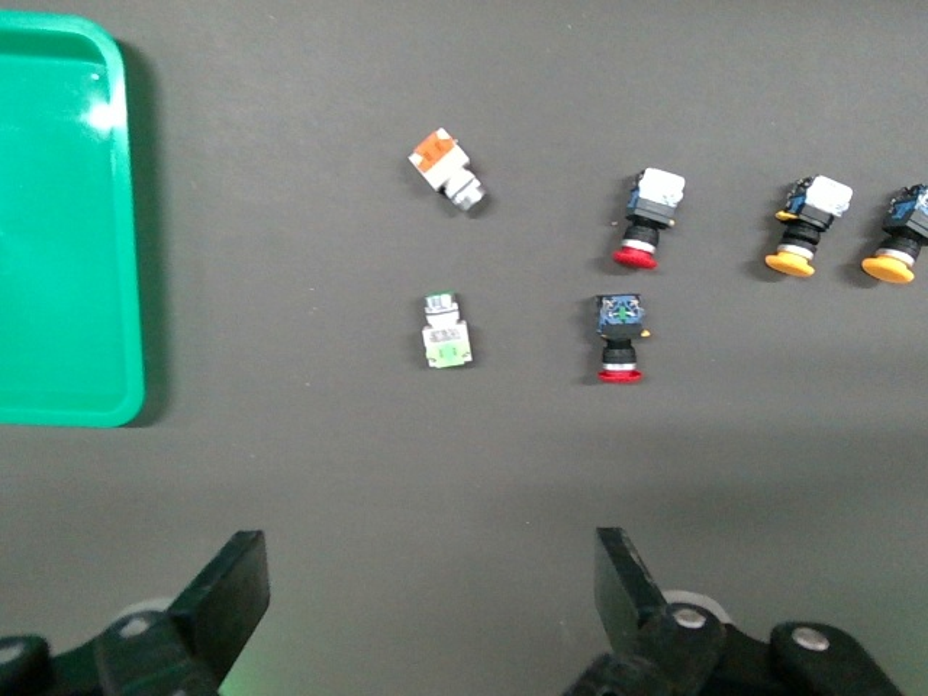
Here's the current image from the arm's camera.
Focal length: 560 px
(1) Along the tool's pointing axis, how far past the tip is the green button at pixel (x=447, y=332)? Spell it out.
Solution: thirty-two centimetres
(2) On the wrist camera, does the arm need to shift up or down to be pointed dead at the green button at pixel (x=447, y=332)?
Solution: up
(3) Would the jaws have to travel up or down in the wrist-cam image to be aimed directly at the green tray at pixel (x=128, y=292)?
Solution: up
